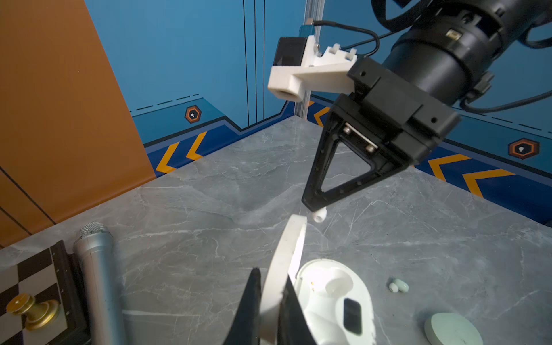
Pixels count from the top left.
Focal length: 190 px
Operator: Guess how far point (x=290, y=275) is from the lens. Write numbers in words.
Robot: eighty-one millimetres
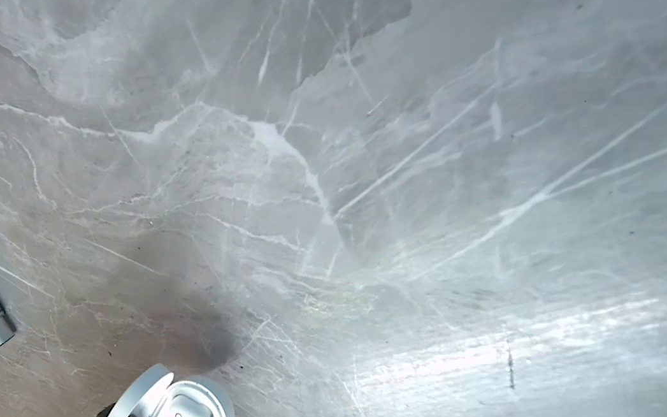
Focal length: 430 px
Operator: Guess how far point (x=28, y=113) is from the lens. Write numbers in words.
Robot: two hundred thirty-two millimetres
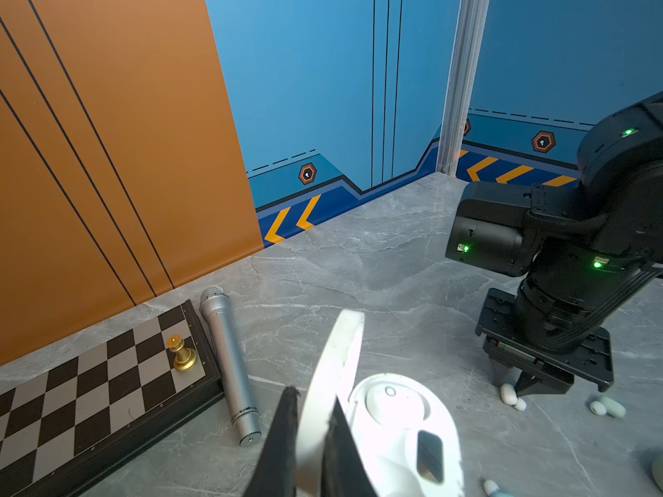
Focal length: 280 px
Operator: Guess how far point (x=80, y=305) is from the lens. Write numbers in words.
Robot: four hundred fifty-seven millimetres
